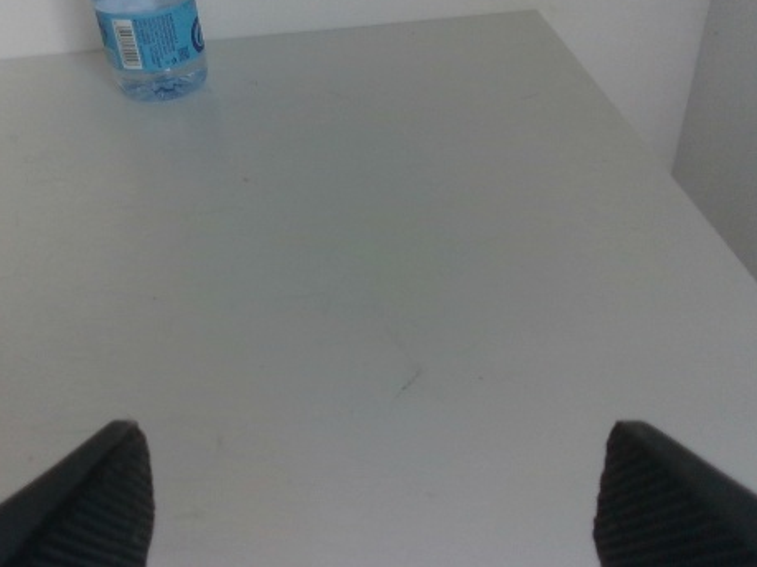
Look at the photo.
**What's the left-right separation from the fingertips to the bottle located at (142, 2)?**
Left: 13.5 cm.

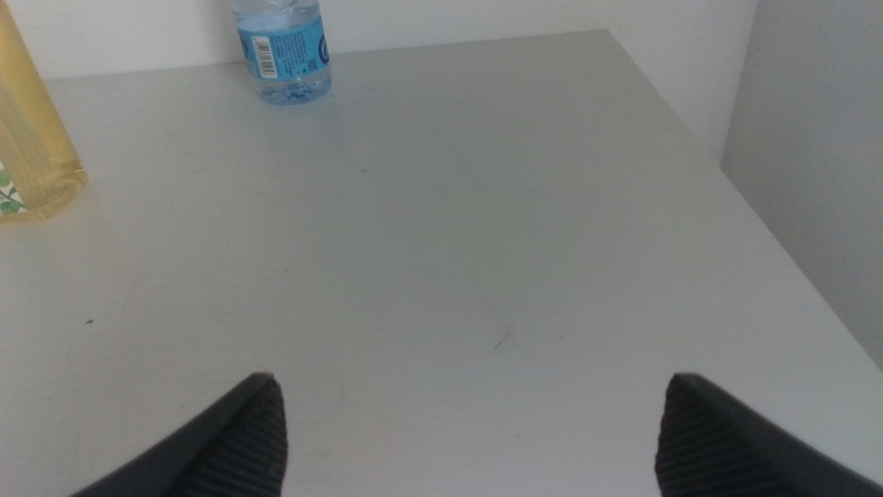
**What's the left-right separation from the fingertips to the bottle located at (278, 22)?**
Left: 13.5 cm.

